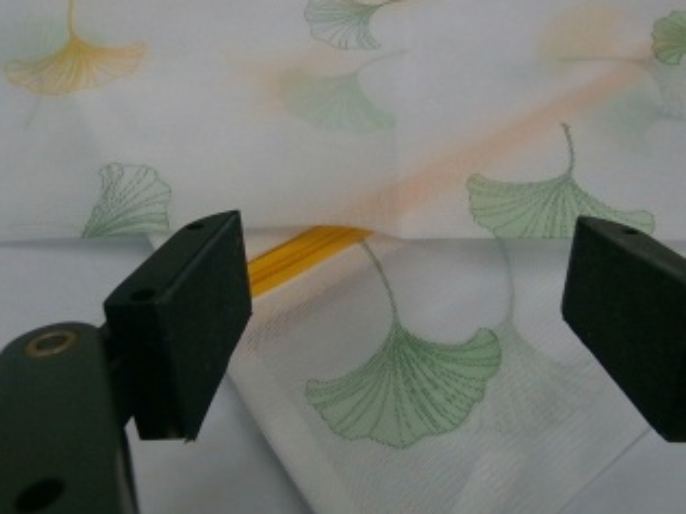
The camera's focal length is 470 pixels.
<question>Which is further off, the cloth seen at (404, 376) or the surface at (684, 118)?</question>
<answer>The surface at (684, 118) lies farther out.</answer>
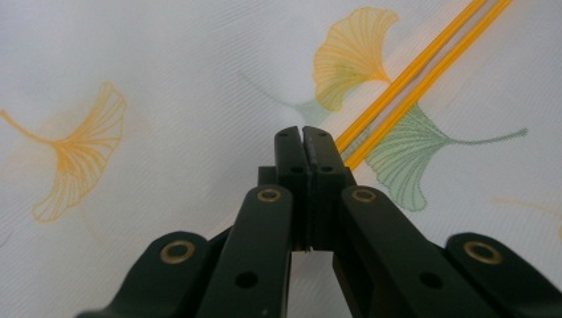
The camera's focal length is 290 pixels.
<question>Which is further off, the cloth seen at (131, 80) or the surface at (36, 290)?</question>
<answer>The cloth seen at (131, 80) lies farther out.</answer>
